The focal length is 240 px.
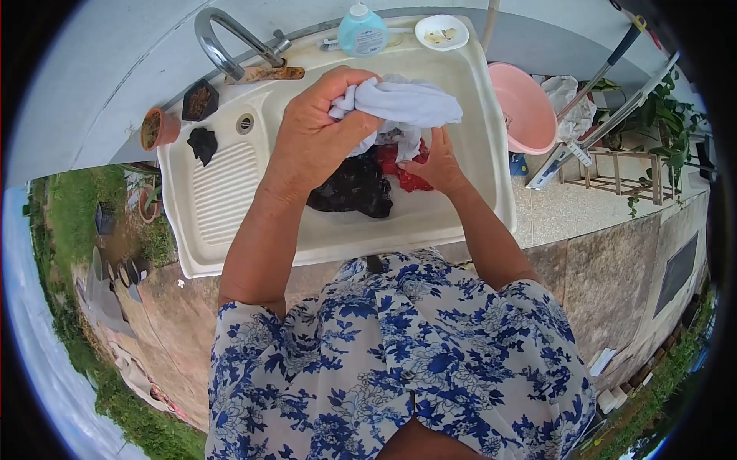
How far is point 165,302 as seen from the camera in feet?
6.214

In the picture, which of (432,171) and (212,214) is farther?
(212,214)

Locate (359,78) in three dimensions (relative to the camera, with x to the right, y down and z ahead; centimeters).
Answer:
(-0.3, -11.6, 14.7)

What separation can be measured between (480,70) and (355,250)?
551 millimetres

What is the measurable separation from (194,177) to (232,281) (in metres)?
0.637

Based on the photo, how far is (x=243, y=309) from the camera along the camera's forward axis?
0.235 m

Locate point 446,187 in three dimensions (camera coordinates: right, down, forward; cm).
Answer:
(14.1, -8.0, 38.0)

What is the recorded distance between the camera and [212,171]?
0.631 m

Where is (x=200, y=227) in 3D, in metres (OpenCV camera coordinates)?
(-0.553, -0.027, 0.665)

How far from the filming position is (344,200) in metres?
0.636

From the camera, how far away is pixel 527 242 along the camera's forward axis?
127.1cm

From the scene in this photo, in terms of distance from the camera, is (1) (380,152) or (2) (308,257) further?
(1) (380,152)

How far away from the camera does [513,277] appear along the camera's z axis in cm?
32.1

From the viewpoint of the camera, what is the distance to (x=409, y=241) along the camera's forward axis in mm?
562

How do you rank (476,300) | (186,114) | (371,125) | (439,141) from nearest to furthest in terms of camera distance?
(371,125)
(476,300)
(439,141)
(186,114)

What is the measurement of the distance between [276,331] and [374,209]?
0.491 meters

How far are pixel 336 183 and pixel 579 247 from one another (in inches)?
74.76

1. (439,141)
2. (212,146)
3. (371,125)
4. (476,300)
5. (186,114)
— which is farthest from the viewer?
(212,146)

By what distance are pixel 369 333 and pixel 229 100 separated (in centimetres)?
67.8

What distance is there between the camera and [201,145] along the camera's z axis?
1.986ft

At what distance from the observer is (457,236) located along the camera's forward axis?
1.771 ft

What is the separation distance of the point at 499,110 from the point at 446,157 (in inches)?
8.89

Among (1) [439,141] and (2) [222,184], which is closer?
(1) [439,141]
